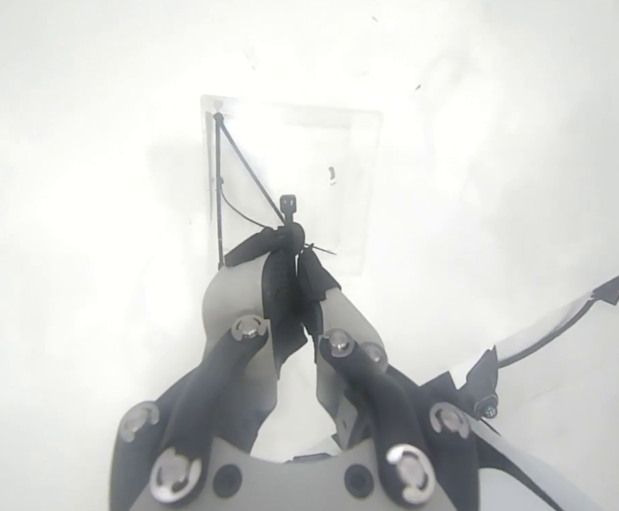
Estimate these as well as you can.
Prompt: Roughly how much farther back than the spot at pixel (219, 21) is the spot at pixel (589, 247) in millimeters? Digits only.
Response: 97

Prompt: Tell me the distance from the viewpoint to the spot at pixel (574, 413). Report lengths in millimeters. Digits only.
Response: 1406

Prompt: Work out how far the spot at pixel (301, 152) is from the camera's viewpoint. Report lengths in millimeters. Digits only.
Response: 203

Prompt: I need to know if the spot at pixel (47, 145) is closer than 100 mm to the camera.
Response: No.

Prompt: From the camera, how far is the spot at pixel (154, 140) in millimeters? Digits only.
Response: 185

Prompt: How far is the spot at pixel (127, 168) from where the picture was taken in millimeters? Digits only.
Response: 186

